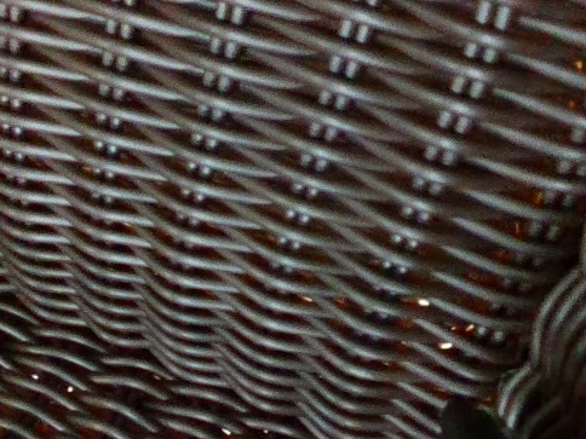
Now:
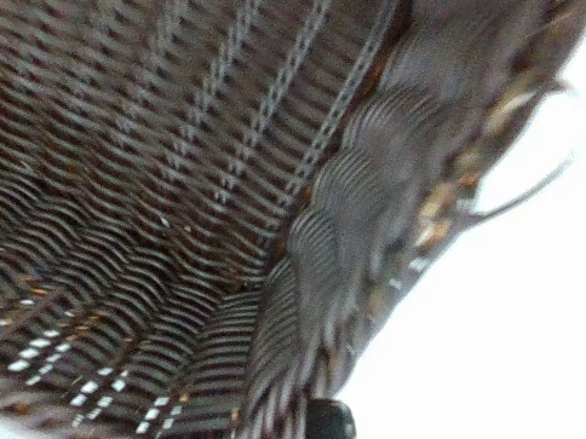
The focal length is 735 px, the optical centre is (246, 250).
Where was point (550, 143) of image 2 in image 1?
out of view
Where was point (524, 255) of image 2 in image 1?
out of view
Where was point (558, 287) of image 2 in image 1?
out of view
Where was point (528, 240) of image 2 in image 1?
out of view
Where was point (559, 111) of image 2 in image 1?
out of view
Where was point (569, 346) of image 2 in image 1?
out of view
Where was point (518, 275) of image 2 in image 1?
out of view
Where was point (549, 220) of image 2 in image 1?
out of view
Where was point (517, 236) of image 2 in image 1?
out of view
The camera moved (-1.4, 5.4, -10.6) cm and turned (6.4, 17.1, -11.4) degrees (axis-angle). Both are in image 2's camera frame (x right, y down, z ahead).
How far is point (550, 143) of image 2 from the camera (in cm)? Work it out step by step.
Same point in image 1: out of view, so can't triangulate
Depth by eye ≈ 31.1 cm
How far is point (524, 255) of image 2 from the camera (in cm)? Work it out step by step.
Same point in image 1: out of view, so can't triangulate
Depth by eye ≈ 32.7 cm
